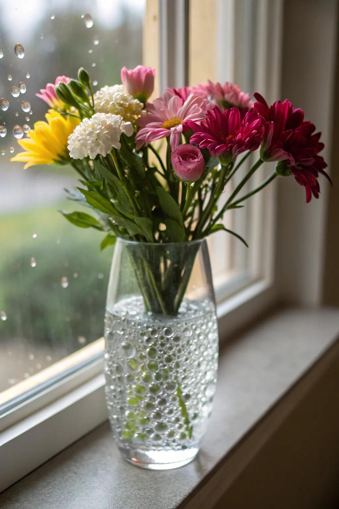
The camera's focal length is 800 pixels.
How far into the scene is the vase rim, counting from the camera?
Depth: 73.8 centimeters.
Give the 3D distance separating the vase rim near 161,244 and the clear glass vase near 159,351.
The distance is about 10.1 centimeters.
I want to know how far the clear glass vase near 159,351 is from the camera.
The depth is 75.1 centimeters.
